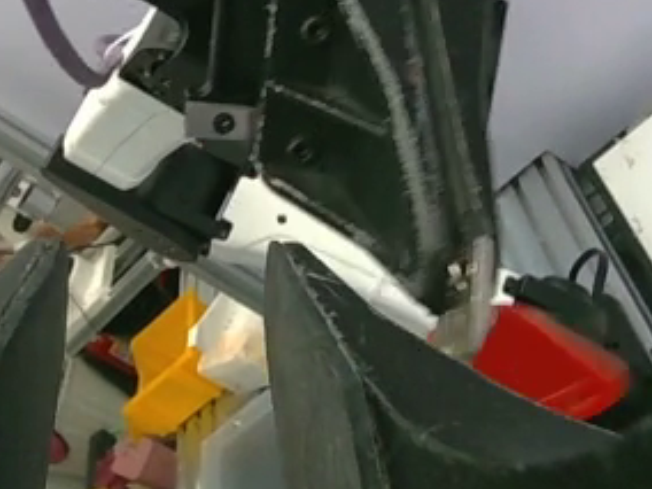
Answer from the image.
### I want to know how far point column 235, row 249 is from the camera. (Unit: cm) No need to be exact. Answer in a sentence.
Measured from the camera, point column 235, row 249 is 62 cm away.

### Is point column 168, row 3 nearer than 73 cm to the camera or not? Yes or no?
Yes.

### Estimate the distance that separates point column 235, row 249 and point column 74, row 389. (Unit: cm) No need to be exact. Answer in a sentence.
Taking depth into account, point column 235, row 249 and point column 74, row 389 are 238 cm apart.

### Report the point-to-point distance between point column 618, row 44 and point column 26, row 288. (Unit: cm) No need to be exact. Answer in a sentence.
The 3D distance between point column 618, row 44 and point column 26, row 288 comes to 80 cm.

### What's the distance to point column 79, row 19 from the camera position? (Unit: cm) No need to be exact. Answer in a sentence.
Point column 79, row 19 appears at a camera distance of 76 cm.

### Can you tell me whether point column 618, row 44 or point column 58, row 157 is closer to the camera? Answer in a sentence.
Point column 618, row 44 and point column 58, row 157 differ in depth, and the closer of them is point column 58, row 157.

### Tell me the distance between the camera and point column 26, row 288. (Unit: cm) No need to be exact. Answer in a sentence.
The camera sees point column 26, row 288 at a depth of 11 cm.

### I want to know how far point column 74, row 389 is from the camera. (Unit: cm) No need to be exact. Answer in a sentence.
Along the camera's viewing axis, point column 74, row 389 is 284 cm out.

